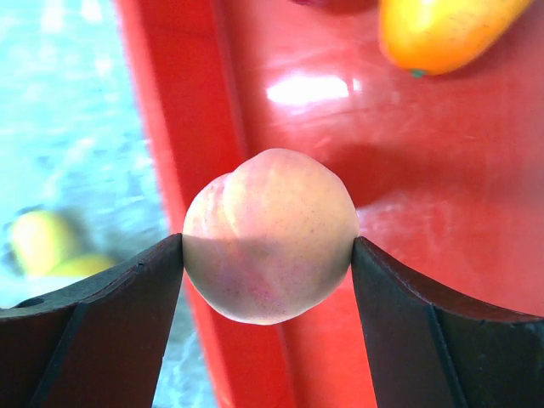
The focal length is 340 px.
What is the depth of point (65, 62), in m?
0.300
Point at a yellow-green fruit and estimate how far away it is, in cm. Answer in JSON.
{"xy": [44, 240], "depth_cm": 32.6}
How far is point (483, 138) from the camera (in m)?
0.191
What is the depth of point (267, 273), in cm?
12.5
